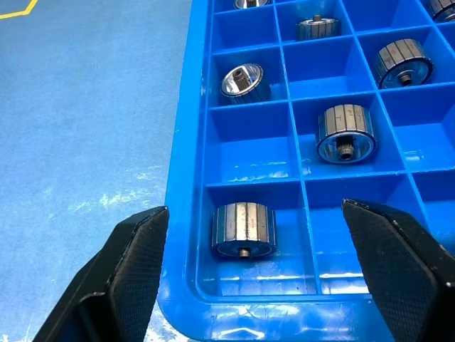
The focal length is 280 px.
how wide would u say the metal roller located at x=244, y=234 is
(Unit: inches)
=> 1.2 in
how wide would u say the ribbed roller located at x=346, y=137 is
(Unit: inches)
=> 1.1 in
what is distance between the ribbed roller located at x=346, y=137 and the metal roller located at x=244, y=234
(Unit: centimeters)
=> 8.2 cm
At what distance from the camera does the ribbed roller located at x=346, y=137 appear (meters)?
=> 0.160 m
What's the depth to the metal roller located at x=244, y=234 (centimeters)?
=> 13.5 cm
